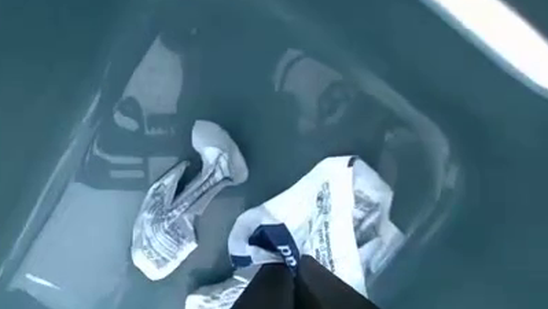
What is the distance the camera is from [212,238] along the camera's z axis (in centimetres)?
14.1

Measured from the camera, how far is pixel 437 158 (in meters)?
0.143

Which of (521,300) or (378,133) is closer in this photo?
(521,300)

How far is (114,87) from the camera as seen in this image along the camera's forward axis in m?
0.128

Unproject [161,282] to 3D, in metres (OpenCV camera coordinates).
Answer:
(-0.038, 0.043, 0.144)

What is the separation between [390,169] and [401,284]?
4.0 centimetres

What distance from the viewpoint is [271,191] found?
140mm

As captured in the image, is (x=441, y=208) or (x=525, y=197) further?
(x=441, y=208)

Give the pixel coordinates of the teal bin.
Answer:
(491, 17)

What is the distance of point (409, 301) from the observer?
0.144 meters

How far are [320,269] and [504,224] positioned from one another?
2.58 inches

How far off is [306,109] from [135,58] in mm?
52

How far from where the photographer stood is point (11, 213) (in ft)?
0.430

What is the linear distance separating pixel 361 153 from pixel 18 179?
0.343 feet

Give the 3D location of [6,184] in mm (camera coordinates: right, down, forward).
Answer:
(-80, 9, 126)

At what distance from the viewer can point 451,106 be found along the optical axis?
132mm

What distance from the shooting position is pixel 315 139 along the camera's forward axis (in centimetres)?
13.7
